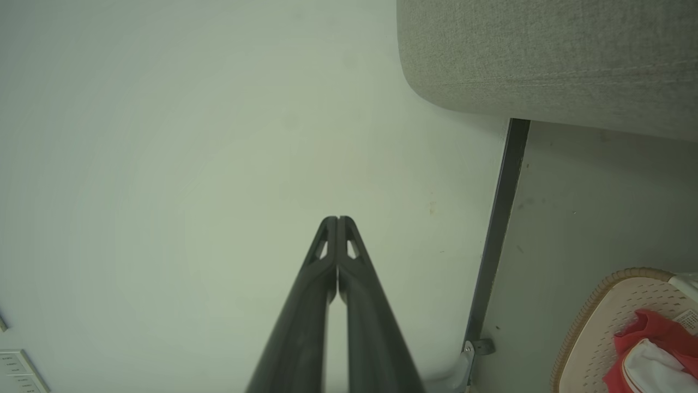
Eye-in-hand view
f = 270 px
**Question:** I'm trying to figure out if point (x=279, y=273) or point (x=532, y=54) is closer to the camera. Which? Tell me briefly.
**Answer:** Point (x=532, y=54) is in front.

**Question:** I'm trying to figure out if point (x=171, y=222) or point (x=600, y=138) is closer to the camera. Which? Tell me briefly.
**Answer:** Point (x=600, y=138) is in front.

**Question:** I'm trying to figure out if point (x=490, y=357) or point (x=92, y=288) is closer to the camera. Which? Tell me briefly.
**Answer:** Point (x=92, y=288) is in front.

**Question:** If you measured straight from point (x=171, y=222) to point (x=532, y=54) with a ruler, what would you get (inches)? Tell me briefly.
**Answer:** Looks like 26.1 inches.

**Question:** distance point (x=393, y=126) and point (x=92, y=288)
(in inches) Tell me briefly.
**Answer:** Approximately 31.0 inches.

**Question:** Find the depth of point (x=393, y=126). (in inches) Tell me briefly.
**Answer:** About 22.0 inches.

